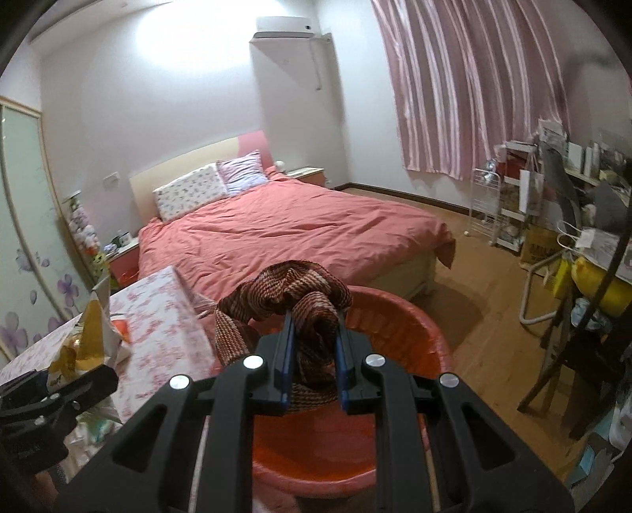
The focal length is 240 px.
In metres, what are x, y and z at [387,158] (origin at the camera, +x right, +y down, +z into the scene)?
(0.837, -1.142, 2.543)

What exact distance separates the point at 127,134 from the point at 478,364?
3.099m

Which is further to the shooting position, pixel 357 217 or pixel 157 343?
pixel 357 217

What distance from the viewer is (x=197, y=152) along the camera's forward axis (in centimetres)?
200.7

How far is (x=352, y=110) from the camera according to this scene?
2590 millimetres

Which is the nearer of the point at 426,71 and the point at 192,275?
the point at 192,275

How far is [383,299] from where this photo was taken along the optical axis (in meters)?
0.311

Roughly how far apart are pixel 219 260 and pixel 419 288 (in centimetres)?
101.2

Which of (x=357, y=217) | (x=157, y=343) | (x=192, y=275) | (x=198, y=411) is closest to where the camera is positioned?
(x=198, y=411)

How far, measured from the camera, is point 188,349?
0.928ft

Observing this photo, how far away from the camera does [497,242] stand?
1.452 meters

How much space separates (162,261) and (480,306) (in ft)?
5.907

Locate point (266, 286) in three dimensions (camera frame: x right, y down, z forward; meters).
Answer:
(-0.025, 0.015, 0.126)

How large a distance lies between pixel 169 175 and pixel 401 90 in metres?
2.412

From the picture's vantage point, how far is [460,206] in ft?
6.675

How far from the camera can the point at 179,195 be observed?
1892 millimetres

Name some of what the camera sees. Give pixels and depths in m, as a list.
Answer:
- brown striped knit cloth (284, 300): 0.118 m

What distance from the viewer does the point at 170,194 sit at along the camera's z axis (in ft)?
6.097
